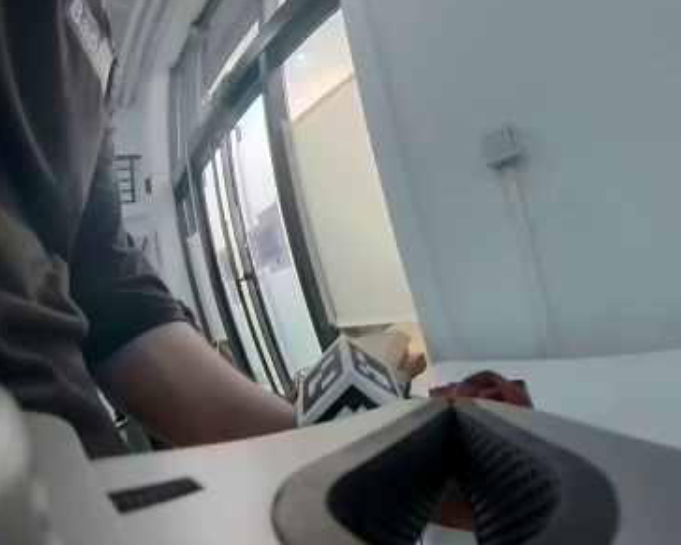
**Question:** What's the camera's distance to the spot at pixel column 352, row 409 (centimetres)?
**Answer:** approx. 20.7 cm

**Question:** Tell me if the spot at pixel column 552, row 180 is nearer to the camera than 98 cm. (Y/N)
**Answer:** Y

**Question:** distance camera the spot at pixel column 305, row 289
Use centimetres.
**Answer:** approx. 169.0 cm

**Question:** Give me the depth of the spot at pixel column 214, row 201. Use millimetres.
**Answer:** approx. 2630 mm

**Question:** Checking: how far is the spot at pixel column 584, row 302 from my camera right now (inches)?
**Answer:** approx. 18.4 in

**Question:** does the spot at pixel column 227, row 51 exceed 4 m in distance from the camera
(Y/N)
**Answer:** N

